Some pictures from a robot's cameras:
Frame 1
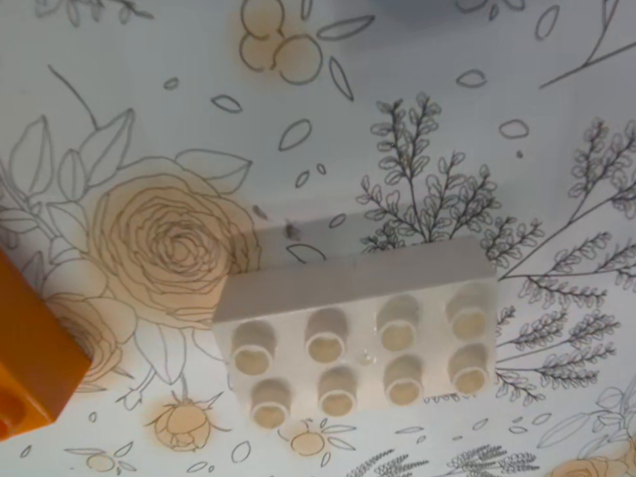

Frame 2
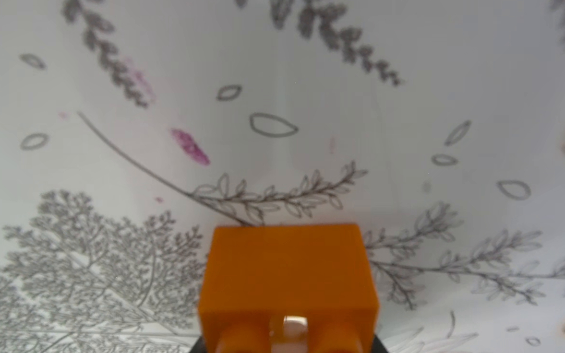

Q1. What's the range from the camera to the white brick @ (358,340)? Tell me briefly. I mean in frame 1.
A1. It's about 98 mm away.

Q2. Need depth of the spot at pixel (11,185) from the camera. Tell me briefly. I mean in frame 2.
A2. 64 mm from the camera.

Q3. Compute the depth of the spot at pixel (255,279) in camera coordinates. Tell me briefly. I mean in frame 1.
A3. Depth: 110 mm.

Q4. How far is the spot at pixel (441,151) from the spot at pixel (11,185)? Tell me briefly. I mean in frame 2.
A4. Approximately 84 mm.

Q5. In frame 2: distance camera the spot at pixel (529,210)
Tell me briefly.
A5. Somewhere near 69 mm.

